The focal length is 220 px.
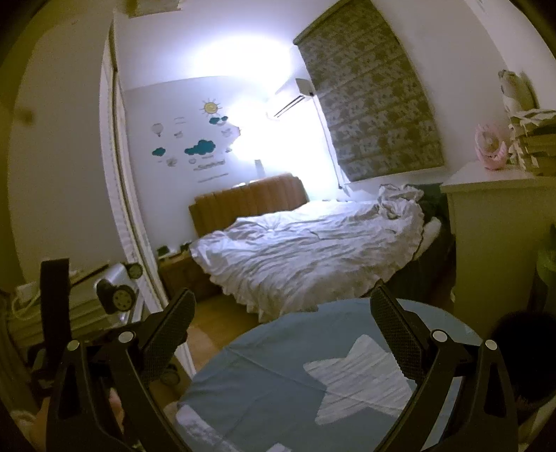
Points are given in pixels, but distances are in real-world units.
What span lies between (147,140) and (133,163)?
324mm

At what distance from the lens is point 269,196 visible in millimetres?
2831

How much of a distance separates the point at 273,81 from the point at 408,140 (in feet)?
7.374

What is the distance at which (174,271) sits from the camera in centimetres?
192.1

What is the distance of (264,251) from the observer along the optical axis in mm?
1620

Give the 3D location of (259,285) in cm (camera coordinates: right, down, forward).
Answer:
(-9.7, 30.7, 109.9)

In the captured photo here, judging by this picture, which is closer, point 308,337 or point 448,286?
point 308,337

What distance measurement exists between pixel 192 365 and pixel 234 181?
2179mm

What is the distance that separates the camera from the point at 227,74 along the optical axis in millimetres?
2594

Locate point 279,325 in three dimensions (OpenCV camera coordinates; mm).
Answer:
(4, 246, 503)

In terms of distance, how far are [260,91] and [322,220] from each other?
2.199 metres

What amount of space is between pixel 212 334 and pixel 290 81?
2.871 meters

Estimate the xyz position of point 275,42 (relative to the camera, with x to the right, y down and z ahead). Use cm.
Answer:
(-3.8, -247.2, 217.3)

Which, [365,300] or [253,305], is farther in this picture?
[253,305]

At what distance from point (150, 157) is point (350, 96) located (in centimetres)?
234.0

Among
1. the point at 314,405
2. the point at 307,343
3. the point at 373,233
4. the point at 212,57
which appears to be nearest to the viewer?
the point at 314,405

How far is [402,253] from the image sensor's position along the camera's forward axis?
2.966ft

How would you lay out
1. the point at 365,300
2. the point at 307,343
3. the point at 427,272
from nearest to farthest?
the point at 307,343 → the point at 365,300 → the point at 427,272

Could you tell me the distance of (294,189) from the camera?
301.8 cm

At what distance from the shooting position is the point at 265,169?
2944 millimetres

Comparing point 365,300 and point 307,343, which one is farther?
point 365,300

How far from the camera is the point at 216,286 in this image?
2.102 metres

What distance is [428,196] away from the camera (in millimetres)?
1376
